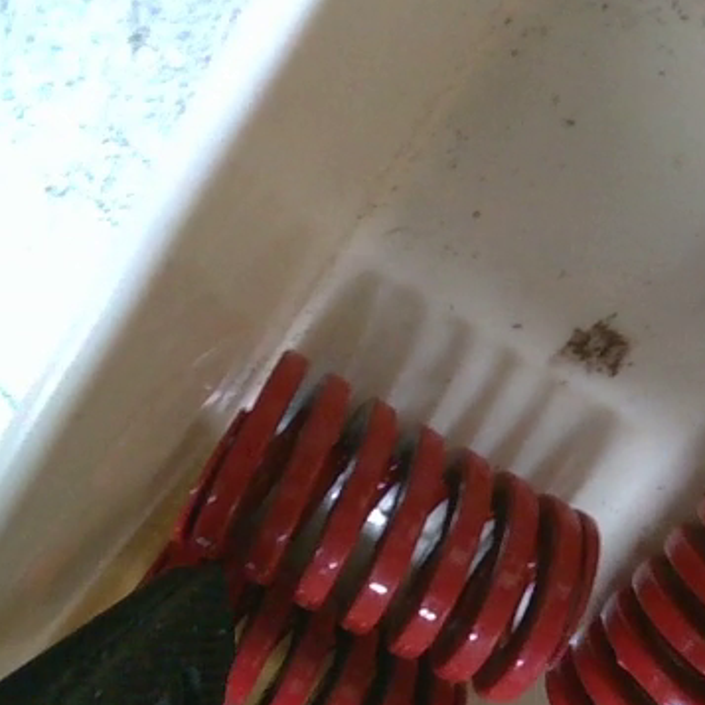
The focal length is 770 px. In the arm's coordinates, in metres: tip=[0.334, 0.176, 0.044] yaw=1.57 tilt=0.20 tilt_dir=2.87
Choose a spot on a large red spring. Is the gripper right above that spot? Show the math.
Large red spring: pixel (393, 538)
Spot straight below the gripper: (471, 540)
Offset right in the picture ≈ -0.010 m
Offset up in the picture ≈ 0.002 m
Picture right, in the arm's axes = (cos(yaw), sin(yaw)) = (cos(1.57), sin(1.57)) = (0.001, 1.000)
Picture up, in the arm's axes = (-sin(yaw), cos(yaw)) = (-1.000, 0.001)
Move = offset right · picture right + offset up · picture up = -0.010 · (0.001, 1.000) + 0.002 · (-1.000, 0.001) = (-0.002, -0.010) m
Target = tip + move = (0.334, 0.176) + (-0.002, -0.010) = (0.332, 0.166) m
Length of the move = √((-0.002)² + (-0.010)²) = 0.010 m
Lined up (within 0.02 m)? 0.010 < 0.02, so yes
